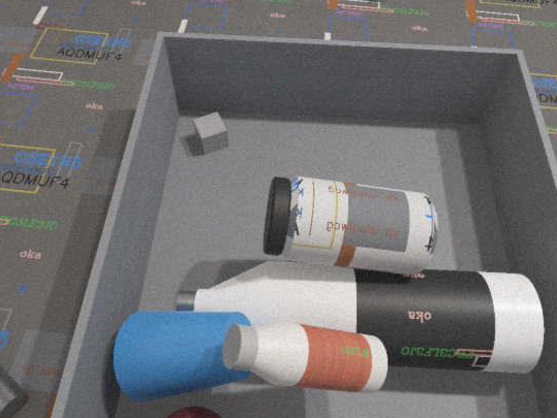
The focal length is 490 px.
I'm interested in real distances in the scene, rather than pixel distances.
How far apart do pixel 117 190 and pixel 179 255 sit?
0.122m

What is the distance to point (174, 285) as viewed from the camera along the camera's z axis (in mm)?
510

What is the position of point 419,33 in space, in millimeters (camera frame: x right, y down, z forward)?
(209, -261, 719)

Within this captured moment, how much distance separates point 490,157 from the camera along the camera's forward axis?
0.584 metres

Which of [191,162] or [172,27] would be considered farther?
[172,27]

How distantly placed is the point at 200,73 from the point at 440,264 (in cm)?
34.9

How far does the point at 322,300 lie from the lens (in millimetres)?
410

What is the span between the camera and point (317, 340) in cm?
35.1

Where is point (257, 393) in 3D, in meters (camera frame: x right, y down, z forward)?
(-0.019, 0.171, 0.456)

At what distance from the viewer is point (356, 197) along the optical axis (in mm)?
395

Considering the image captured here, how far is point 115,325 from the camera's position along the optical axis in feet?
1.415

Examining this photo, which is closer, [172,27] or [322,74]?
[322,74]

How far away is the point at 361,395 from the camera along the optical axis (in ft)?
1.495

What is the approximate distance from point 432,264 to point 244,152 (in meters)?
0.255

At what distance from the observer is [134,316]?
1.360ft

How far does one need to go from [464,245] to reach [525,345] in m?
0.151
